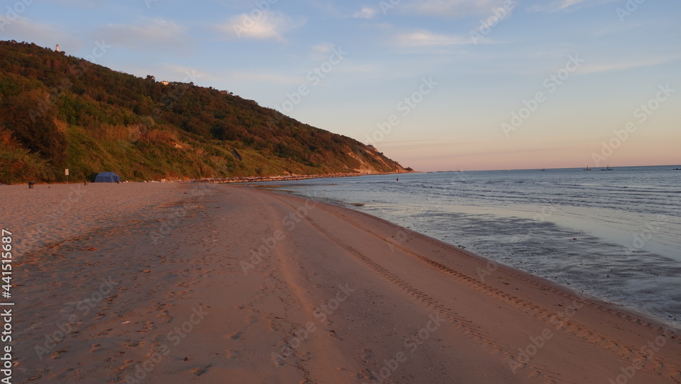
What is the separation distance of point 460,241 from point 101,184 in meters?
32.0

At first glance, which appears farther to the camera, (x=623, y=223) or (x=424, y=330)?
(x=623, y=223)

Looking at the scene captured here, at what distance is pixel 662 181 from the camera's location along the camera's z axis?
1853 inches

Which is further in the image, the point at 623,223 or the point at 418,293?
the point at 623,223

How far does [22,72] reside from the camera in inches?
2331

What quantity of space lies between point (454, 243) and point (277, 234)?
536 cm

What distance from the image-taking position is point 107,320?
454cm

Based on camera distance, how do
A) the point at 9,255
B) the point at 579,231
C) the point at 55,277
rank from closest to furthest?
the point at 55,277 < the point at 9,255 < the point at 579,231

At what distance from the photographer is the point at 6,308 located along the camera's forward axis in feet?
15.9

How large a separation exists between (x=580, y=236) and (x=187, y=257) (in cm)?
1194

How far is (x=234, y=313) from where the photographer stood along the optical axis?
504 cm

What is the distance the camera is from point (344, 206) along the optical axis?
2374 centimetres

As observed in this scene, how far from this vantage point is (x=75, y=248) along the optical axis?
27.4 feet

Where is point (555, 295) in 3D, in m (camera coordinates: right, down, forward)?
(3.77, 1.81, 6.87)

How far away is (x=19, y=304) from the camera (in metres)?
4.97

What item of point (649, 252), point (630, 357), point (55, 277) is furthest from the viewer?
point (649, 252)

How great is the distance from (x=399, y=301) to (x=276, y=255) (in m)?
3.54

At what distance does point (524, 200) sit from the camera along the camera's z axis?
27198 millimetres

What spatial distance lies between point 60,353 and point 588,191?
1528 inches

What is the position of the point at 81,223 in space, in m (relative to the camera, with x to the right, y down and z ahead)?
(-7.68, 0.93, 11.85)

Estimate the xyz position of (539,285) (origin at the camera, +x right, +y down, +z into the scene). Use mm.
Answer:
(3814, 1789, 7501)

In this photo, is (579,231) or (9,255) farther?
(579,231)

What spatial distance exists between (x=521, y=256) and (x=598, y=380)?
21.9 ft
